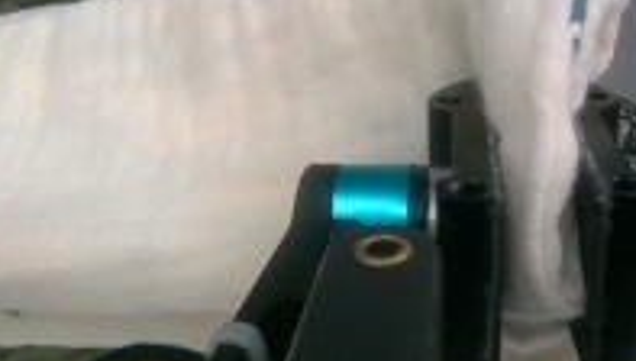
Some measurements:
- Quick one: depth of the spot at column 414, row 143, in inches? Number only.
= 6.3
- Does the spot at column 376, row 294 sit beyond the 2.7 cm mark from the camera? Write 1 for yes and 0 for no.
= 1
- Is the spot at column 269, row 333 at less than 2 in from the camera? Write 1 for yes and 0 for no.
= 0
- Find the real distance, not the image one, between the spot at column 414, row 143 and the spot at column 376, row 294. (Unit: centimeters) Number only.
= 9.9
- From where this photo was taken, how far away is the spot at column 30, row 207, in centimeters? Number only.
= 16.5
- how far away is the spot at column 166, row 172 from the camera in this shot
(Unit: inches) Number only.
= 6.7
